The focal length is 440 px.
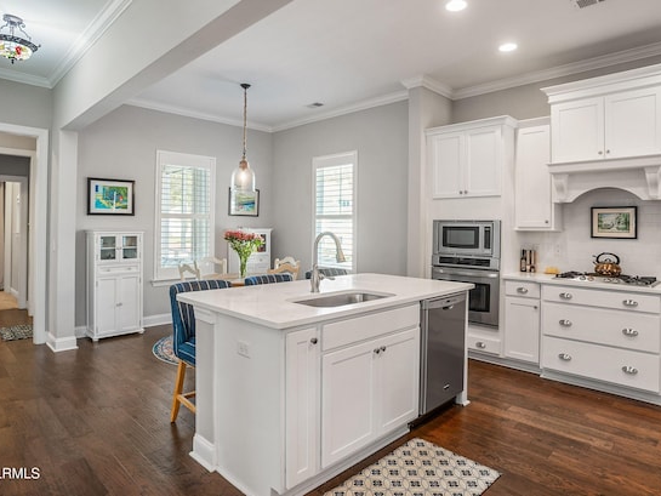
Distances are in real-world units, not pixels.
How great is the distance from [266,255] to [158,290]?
5.47 ft

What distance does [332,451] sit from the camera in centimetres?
227

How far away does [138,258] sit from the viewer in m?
5.38

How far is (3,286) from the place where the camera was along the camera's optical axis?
8780 mm

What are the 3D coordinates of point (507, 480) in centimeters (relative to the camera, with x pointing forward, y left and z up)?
(233, -95, -124)

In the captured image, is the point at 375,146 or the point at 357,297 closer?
the point at 357,297

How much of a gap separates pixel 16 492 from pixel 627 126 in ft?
15.7

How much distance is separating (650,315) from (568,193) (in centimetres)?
128

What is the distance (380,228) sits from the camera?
217 inches

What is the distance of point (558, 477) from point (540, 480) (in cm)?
12

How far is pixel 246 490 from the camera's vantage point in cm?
221

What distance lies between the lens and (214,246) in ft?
20.9

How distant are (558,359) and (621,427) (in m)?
0.89

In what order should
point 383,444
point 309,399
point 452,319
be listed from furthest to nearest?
point 452,319, point 383,444, point 309,399

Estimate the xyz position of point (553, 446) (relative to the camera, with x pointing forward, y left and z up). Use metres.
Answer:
(2.70, -1.39, -1.23)

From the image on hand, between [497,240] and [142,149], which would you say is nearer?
[497,240]

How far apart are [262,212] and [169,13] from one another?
4.43m

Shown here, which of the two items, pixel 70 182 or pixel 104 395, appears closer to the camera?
pixel 104 395

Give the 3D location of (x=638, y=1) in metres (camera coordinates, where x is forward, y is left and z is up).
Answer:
(3.09, -2.20, 1.76)

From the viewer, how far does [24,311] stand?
6867 mm

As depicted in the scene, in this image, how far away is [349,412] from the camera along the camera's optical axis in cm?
236

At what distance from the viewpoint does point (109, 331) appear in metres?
5.18

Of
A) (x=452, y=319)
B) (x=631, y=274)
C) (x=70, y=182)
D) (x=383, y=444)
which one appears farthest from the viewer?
(x=70, y=182)
